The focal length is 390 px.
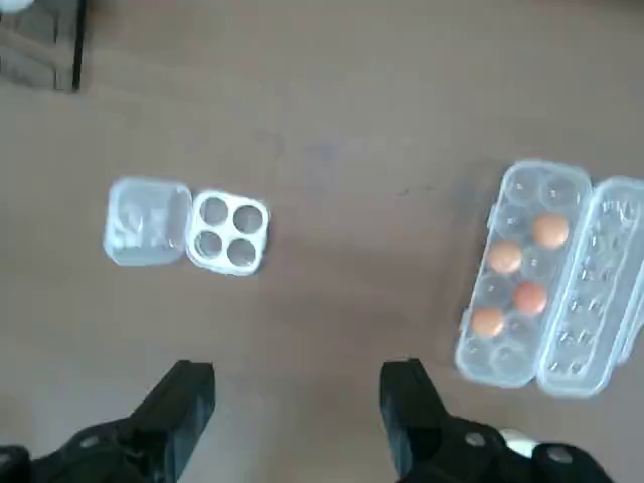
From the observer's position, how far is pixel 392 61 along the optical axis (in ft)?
1.674

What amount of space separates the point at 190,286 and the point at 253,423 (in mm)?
235

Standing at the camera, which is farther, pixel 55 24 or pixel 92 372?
pixel 92 372

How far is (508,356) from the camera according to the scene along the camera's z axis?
54.5 centimetres

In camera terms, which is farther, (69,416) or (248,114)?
(69,416)

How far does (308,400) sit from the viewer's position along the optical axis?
0.593 metres

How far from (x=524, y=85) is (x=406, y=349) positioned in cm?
39.7

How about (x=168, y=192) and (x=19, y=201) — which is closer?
(x=168, y=192)

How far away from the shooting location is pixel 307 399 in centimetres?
59.3

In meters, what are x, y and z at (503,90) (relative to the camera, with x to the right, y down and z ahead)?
(0.235, -0.205, 0.509)

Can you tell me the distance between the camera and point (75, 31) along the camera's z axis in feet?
1.712

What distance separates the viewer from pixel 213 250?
1.772ft

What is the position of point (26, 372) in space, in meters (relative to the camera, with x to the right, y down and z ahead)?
(-0.469, 0.200, 0.606)

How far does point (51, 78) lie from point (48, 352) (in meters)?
0.406

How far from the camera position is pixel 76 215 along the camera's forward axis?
0.563m

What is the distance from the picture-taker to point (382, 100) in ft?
1.702

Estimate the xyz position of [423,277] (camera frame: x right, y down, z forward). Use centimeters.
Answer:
(14.0, 4.5, 55.5)

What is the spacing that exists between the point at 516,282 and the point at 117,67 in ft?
2.031

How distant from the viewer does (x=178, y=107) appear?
1.747 ft

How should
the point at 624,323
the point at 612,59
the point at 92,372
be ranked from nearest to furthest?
the point at 612,59, the point at 624,323, the point at 92,372

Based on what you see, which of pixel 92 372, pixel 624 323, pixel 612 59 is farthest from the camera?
pixel 92 372

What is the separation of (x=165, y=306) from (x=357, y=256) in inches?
11.62

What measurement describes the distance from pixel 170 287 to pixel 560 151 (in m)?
0.579
